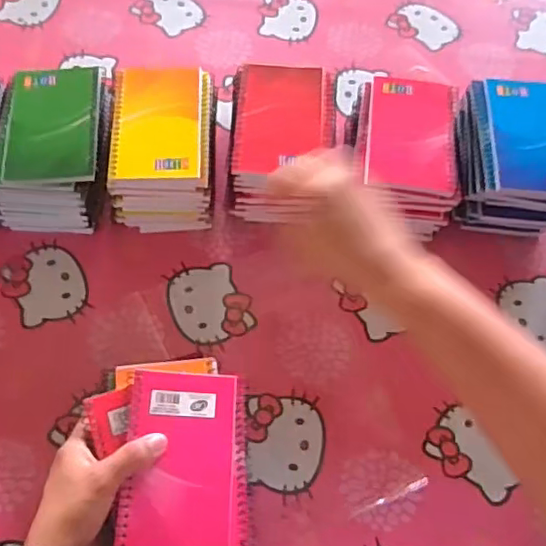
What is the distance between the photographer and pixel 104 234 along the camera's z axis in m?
0.58

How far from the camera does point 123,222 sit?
58.1cm

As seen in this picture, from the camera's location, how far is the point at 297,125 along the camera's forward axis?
0.55 meters

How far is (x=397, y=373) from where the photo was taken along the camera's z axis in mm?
534

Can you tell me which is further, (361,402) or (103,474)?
(361,402)

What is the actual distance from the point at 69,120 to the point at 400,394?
15.56 inches

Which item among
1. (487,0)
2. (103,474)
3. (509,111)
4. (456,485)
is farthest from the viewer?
(487,0)

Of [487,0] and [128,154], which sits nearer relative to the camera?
[128,154]

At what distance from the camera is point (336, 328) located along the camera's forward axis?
1.806 ft

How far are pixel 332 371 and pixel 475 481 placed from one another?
149 mm

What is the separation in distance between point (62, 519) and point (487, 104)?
51.4 centimetres

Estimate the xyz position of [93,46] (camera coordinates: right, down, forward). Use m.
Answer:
(-0.212, -0.267, 0.686)

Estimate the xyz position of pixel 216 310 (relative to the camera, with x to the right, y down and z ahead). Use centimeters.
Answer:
(-5.3, 3.5, 55.2)

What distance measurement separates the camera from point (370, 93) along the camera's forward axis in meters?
0.59

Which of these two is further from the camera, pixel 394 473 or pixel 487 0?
pixel 487 0

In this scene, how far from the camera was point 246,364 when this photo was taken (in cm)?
52.8

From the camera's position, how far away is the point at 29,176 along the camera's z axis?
1.703 ft

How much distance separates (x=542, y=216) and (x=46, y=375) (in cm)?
48.4

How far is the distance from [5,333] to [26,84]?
23.8 centimetres

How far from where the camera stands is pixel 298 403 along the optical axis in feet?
1.70

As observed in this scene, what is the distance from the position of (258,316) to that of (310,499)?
166 mm

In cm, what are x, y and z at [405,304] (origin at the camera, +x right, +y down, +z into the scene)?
(8.5, 2.0, 37.6)

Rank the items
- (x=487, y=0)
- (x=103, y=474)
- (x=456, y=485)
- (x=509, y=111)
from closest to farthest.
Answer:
1. (x=103, y=474)
2. (x=456, y=485)
3. (x=509, y=111)
4. (x=487, y=0)
